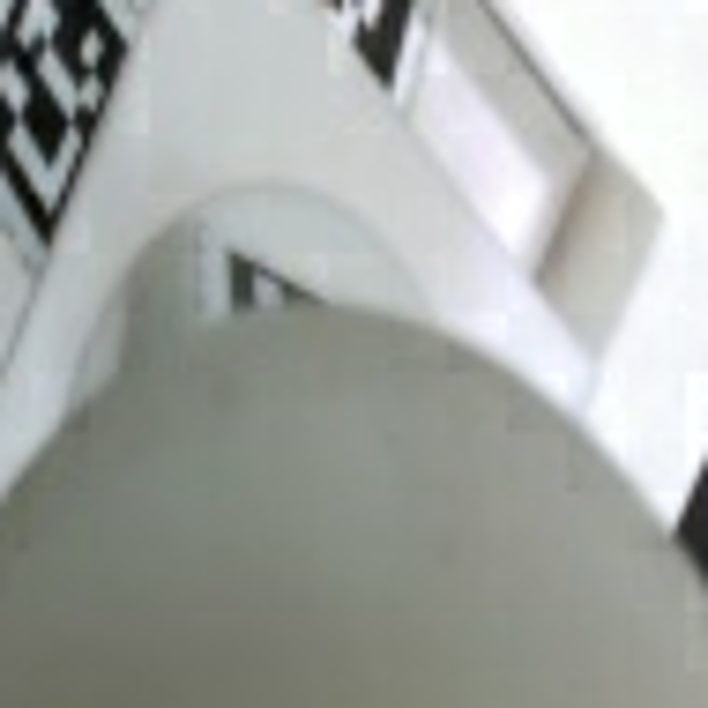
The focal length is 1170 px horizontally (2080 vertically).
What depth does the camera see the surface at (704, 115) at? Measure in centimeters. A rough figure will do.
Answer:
18
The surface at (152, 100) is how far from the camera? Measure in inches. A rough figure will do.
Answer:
5
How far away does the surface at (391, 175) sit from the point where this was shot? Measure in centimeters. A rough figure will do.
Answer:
14
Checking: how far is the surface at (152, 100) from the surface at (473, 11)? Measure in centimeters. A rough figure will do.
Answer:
7
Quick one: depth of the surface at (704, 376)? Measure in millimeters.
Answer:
188
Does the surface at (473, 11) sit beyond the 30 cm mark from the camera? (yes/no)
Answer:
No
